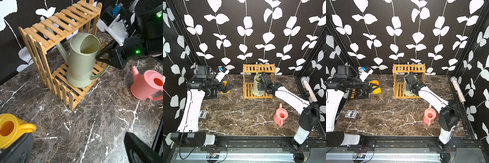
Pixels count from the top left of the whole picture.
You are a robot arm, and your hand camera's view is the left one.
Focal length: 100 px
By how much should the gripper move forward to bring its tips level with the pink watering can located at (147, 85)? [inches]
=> 12.0 inches
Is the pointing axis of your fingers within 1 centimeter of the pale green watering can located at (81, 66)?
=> no
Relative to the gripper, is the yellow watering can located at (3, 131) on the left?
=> yes
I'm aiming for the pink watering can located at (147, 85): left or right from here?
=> right
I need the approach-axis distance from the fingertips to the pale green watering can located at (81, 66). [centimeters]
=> 29.0 centimeters
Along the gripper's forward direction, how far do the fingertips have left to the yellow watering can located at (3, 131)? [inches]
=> 5.5 inches
